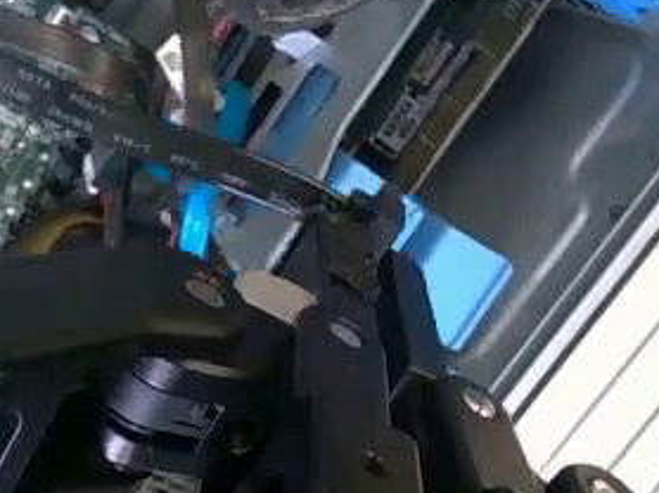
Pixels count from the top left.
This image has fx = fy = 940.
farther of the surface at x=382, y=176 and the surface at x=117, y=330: The surface at x=382, y=176
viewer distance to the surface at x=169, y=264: 11 cm
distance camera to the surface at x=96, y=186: 26 cm
